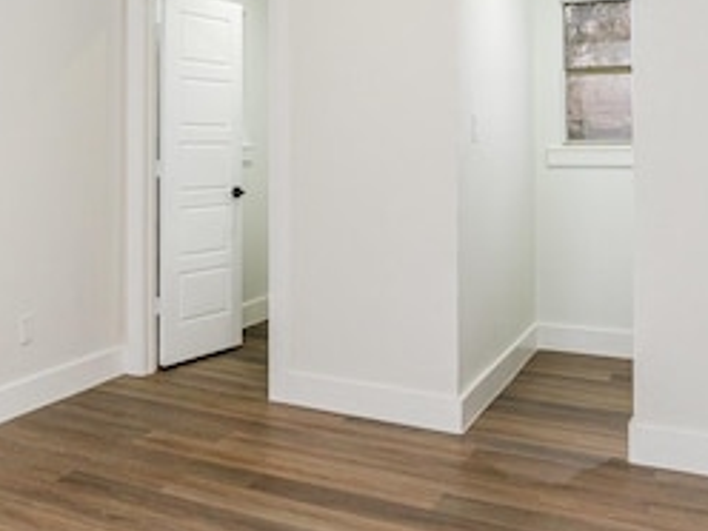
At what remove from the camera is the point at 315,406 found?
4381 millimetres

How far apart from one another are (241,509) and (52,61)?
7.37 feet

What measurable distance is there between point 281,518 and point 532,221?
10.0ft

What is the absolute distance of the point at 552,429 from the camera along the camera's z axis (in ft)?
14.1

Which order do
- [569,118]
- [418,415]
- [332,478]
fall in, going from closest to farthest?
[332,478], [418,415], [569,118]

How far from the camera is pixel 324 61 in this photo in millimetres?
4187

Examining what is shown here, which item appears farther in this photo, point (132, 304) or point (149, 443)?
point (132, 304)

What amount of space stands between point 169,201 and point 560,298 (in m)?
2.44

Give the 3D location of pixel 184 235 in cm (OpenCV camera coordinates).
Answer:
(-95, -17, 497)

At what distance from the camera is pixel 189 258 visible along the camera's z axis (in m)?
5.06

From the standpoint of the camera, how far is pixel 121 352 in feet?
15.6

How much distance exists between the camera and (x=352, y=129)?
4.17m

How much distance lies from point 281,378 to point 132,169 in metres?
1.32

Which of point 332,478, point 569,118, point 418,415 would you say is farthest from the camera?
point 569,118

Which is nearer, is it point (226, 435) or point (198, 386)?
point (226, 435)

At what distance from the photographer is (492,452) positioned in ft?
12.9

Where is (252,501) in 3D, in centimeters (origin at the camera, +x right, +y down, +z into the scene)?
(-37, 81, 327)

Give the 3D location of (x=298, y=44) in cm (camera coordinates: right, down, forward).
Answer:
(-27, -105, 421)

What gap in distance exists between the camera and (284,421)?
4.18 m

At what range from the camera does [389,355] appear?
4.25 metres

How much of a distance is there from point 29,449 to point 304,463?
1.09m

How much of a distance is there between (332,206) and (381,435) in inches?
40.2
